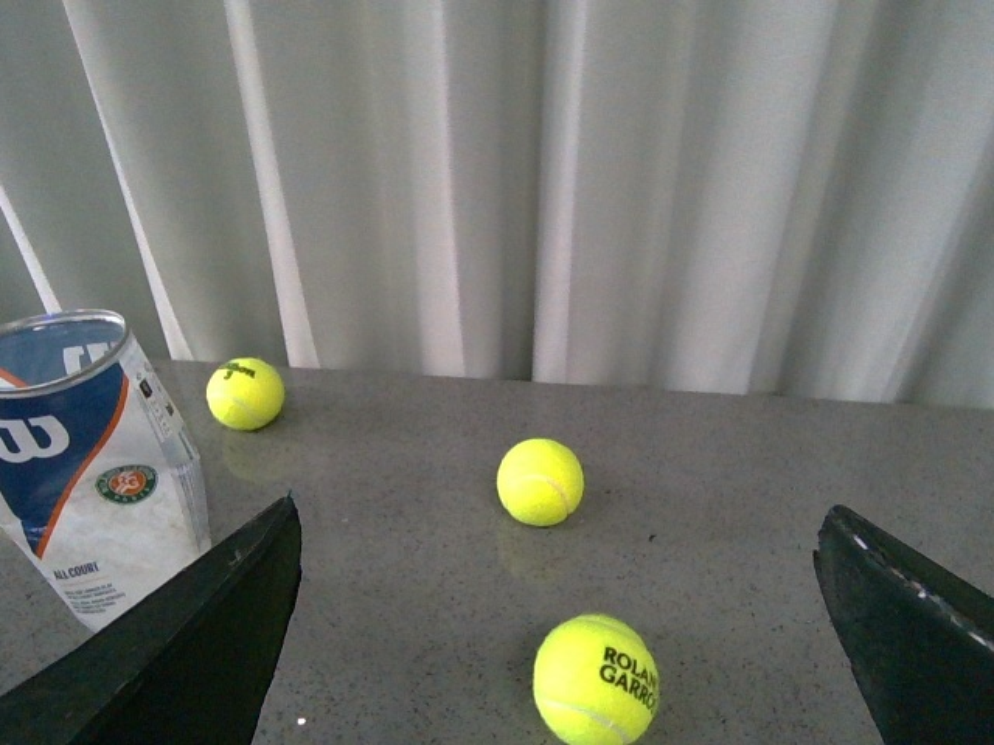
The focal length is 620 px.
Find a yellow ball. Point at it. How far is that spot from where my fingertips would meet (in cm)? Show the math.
Where the fingertips would meet: pixel (546, 519), depth ≈ 10.0 cm
Yellow ball: pixel (539, 474), depth ≈ 45.9 cm
Ahead = object depth - fingertip depth = 45.9 - 10.0 = 35.9 cm
Right of the fingertips ≈ 2.3 cm
Down from the fingertips ≈ 4.7 cm
Total distance = sqrt(ahead^2 + right^2 + down^2) = sqrt(35.9^2 + 2.3^2 + 4.7^2) = 36.3 cm
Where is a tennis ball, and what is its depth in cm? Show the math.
Location: (595, 668)
Opposite edges: (535, 679), (657, 679)
Size in the image = 657 - 535 = 122 px
Physical size ≈ 6.3 cm
Distance = focal length * physical size / size in the image = 620 * 6.3 / 122 = 32.0 cm
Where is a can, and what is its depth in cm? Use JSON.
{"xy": [101, 480], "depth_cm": 30.1}
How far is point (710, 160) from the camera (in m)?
0.56
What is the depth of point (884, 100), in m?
0.53
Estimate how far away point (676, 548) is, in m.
0.47
